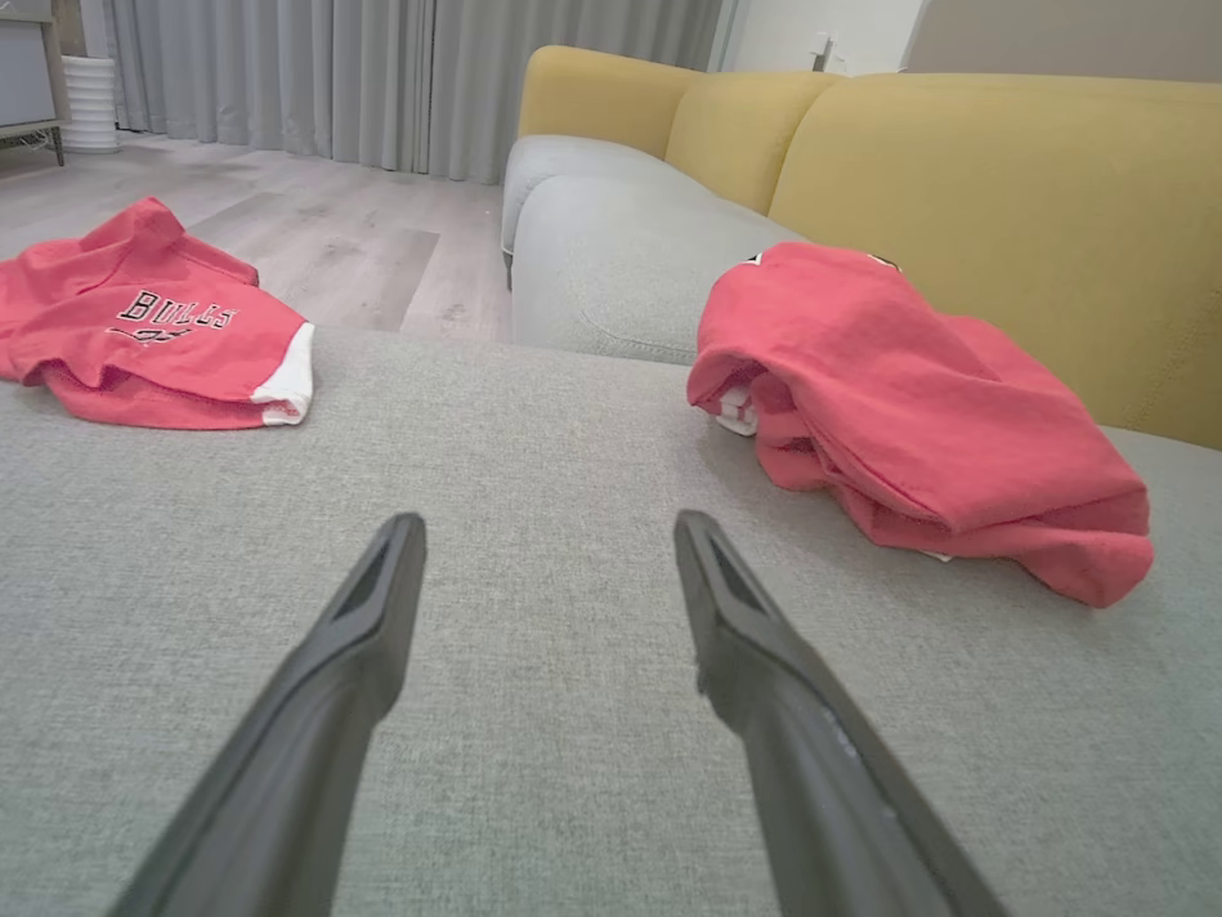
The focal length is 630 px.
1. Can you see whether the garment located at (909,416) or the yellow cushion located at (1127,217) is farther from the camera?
yellow cushion
